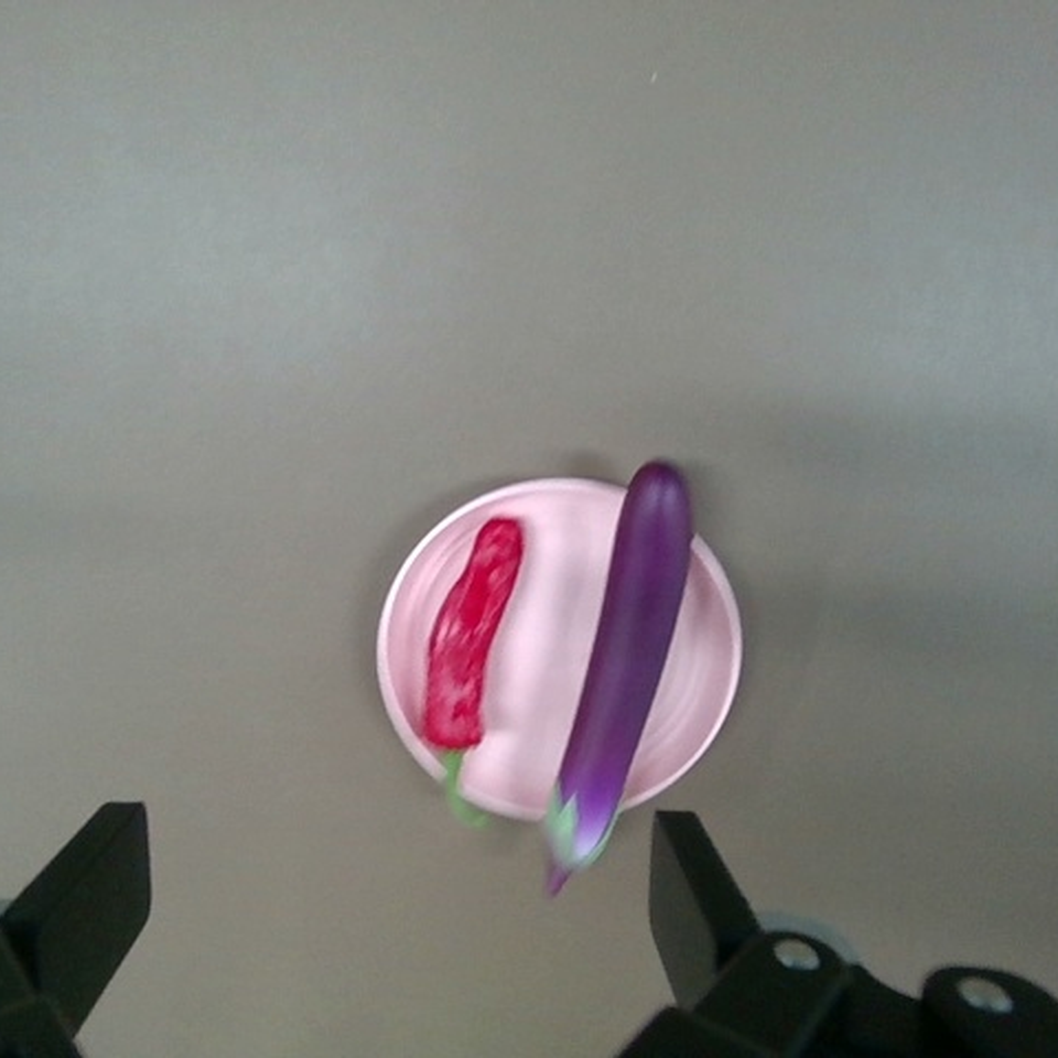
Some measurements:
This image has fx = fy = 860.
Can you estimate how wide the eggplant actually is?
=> ~0.037 metres.
